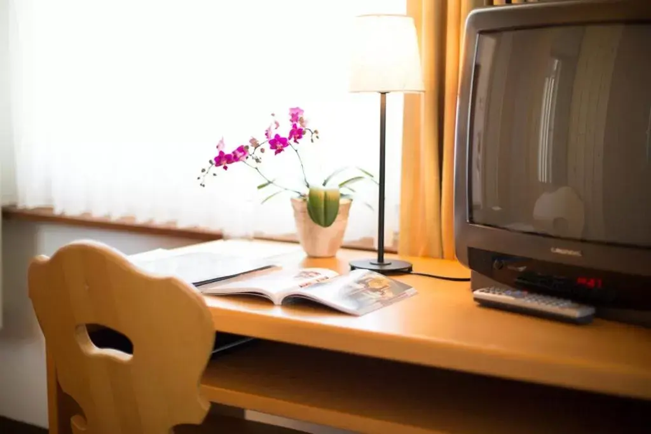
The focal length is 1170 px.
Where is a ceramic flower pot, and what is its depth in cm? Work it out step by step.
Pixel: (319, 234)
Edges: (294, 218), (343, 240)
Span in the image = √((343 − 294)² + (240 − 218)²) = 54 px
Actual span ≈ 11.3 cm
Depth = focal length × actual span / span in the image = 1170 × 11.3 / 54 = 244.8 cm
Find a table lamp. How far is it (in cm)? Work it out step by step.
Pixel: (382, 77)
Edges: (382, 272), (386, 15)
Span in the image = √((386 − 382)² + (272 − 15)²) = 257 px
Actual span ≈ 50.3 cm
Depth = focal length × actual span / span in the image = 1170 × 50.3 / 257 = 229.0 cm
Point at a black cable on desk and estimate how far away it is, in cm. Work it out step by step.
Pixel: (441, 277)
Edges: (409, 272), (469, 280)
Span in the image = √((469 − 409)² + (280 − 272)²) = 61 px
Actual span ≈ 11.7 cm
Depth = focal length × actual span / span in the image = 1170 × 11.7 / 61 = 224.4 cm
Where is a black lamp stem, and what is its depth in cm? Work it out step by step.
Pixel: (380, 261)
Edges: (381, 272), (383, 91)
Span in the image = √((383 − 381)² + (272 − 91)²) = 181 px
Actual span ≈ 36.4 cm
Depth = focal length × actual span / span in the image = 1170 × 36.4 / 181 = 235.3 cm
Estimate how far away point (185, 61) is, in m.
2.848
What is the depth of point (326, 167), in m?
2.664
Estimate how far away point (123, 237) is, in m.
3.086
